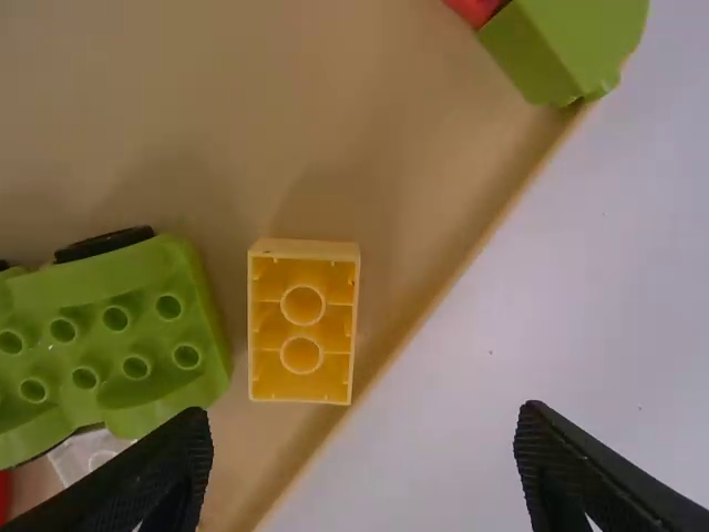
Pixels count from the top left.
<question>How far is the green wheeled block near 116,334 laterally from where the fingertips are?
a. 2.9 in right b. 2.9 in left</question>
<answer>b. 2.9 in left</answer>
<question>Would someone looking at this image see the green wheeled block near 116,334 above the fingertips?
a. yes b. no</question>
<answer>a. yes</answer>
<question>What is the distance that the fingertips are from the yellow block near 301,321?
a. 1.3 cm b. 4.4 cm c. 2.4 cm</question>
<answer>b. 4.4 cm</answer>
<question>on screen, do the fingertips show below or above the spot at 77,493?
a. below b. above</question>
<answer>b. above</answer>
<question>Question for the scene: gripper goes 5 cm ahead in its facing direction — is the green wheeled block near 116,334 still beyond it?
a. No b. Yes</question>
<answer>a. No</answer>
